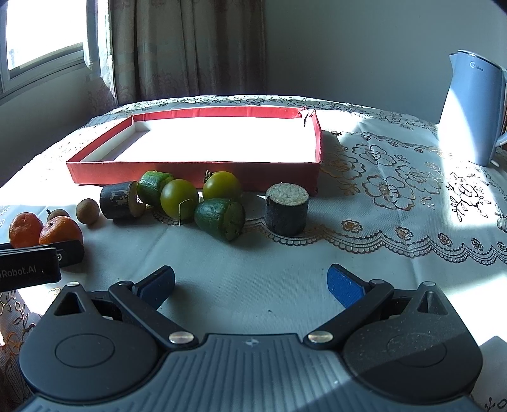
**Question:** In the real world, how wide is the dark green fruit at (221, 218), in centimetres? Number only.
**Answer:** 3.9

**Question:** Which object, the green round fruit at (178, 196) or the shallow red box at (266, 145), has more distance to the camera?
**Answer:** shallow red box

